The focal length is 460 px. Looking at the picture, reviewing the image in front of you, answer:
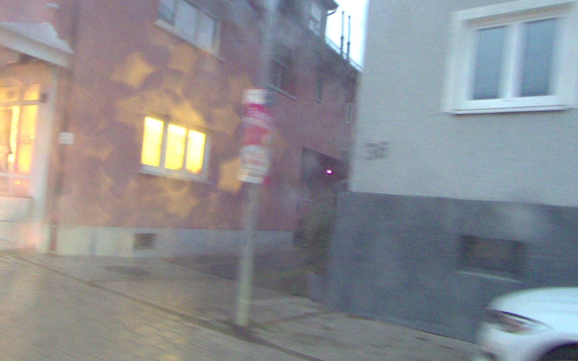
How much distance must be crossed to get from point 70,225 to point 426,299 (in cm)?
635

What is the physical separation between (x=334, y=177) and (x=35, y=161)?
1479cm

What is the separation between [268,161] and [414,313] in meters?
2.72

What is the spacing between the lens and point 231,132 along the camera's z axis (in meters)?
12.9

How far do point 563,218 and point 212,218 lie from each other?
28.0ft

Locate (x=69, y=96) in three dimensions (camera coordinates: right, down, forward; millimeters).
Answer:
(-3988, -1469, 8139)

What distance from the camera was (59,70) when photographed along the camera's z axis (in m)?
8.05

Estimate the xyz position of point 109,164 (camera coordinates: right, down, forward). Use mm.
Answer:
(-3657, -326, 9169)

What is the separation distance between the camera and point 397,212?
6.42 m

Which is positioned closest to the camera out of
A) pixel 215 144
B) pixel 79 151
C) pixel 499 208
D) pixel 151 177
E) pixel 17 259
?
pixel 499 208

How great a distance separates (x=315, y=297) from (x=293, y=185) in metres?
8.81

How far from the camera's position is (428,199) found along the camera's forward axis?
6232 mm

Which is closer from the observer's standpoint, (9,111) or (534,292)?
(534,292)

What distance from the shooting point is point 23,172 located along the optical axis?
8221 mm

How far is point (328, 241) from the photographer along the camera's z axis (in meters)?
7.73

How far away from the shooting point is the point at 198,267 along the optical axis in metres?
10.5

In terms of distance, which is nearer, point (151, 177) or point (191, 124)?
point (151, 177)

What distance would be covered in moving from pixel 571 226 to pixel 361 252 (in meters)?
2.44

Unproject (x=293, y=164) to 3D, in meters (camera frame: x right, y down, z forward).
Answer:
(0.12, -0.52, 16.12)

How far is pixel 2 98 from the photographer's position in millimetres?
8791

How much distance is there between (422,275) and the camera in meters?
6.14

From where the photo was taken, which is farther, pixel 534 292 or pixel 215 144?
pixel 215 144

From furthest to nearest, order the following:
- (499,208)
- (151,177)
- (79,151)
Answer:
(151,177) → (79,151) → (499,208)
